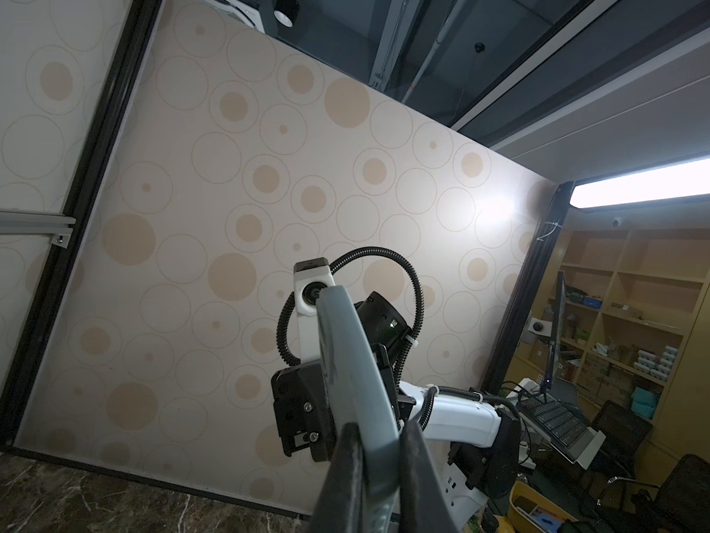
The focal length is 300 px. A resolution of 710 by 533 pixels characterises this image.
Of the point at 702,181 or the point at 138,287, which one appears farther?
the point at 138,287

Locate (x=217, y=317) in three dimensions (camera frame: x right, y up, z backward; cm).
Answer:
(-31.5, -11.1, -72.2)

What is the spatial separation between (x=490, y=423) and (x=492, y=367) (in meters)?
0.372

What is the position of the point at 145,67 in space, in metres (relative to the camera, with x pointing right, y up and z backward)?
(-0.439, 0.395, -0.670)

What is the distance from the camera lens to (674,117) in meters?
1.703

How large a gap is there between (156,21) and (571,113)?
2.583 metres

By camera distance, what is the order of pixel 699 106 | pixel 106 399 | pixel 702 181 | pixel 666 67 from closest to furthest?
pixel 702 181
pixel 106 399
pixel 666 67
pixel 699 106

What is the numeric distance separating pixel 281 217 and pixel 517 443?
2.030 ft

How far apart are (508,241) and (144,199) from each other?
2.847 feet

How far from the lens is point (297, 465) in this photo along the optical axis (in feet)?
2.511

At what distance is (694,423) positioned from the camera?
216.9cm

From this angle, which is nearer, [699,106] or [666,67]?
[666,67]

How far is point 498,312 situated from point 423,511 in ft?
2.654

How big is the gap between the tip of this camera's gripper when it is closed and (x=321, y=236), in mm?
645

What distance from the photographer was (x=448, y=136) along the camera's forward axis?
72.4 cm

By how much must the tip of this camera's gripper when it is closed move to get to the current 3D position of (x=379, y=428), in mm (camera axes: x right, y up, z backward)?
(-1, 6, 8)

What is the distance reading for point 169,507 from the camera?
629mm

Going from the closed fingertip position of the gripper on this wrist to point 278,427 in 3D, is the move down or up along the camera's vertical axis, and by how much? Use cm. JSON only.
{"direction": "down", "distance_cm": 7.2}

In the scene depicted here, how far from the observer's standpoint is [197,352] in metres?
0.725

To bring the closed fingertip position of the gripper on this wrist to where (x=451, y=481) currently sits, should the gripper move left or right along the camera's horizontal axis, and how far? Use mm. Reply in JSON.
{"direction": "right", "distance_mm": 147}

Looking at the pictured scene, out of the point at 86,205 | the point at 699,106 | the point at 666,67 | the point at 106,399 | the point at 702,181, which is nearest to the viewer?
the point at 702,181

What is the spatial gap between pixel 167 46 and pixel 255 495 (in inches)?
38.85

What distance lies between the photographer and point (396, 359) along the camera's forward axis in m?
0.363

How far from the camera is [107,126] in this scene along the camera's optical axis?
2.141 ft

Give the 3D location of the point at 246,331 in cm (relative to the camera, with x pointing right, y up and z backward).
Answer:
(-25.1, -14.4, -73.0)

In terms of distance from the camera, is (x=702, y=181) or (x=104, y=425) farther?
(x=104, y=425)

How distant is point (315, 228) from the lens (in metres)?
0.721
